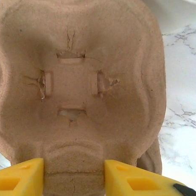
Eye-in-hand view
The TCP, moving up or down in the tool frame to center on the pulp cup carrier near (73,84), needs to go 1in up.
